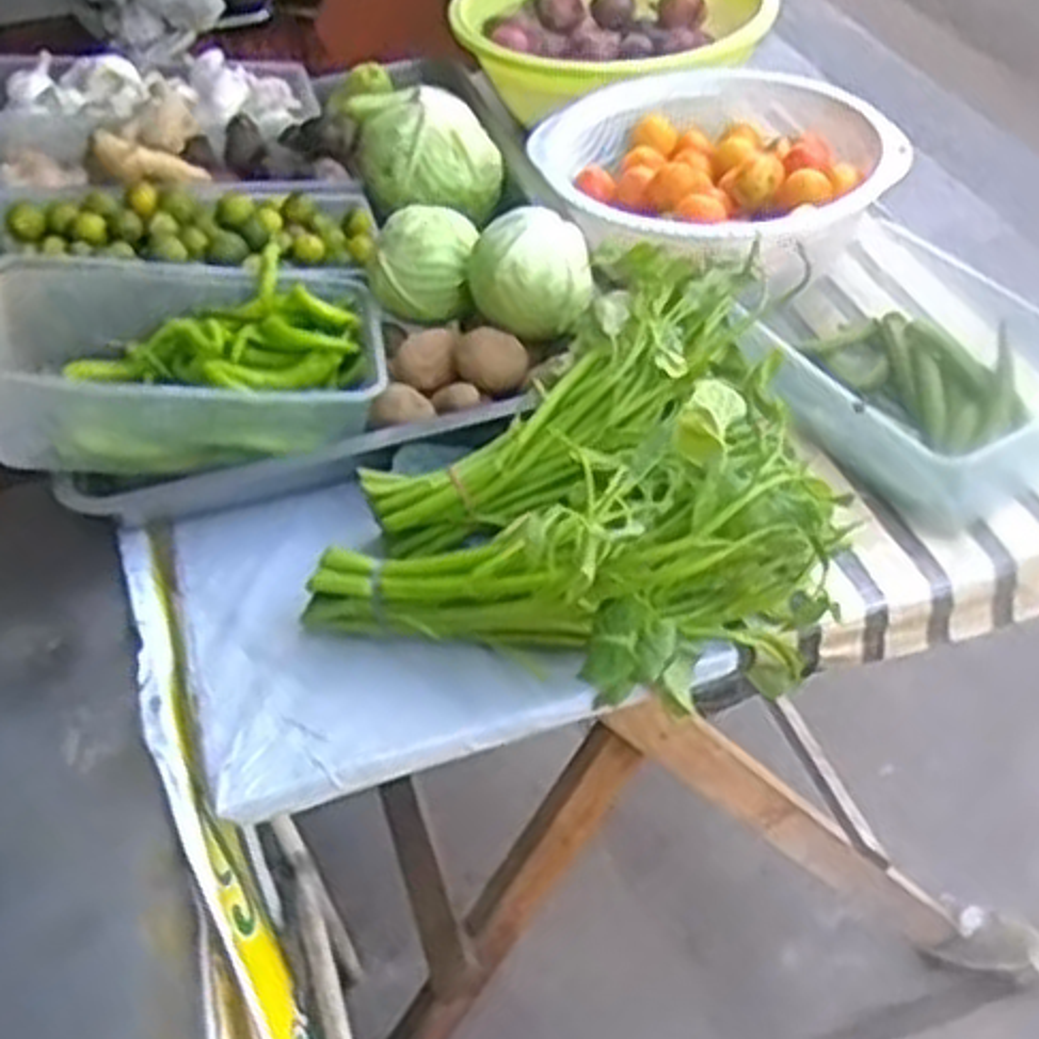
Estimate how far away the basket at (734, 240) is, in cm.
103.2
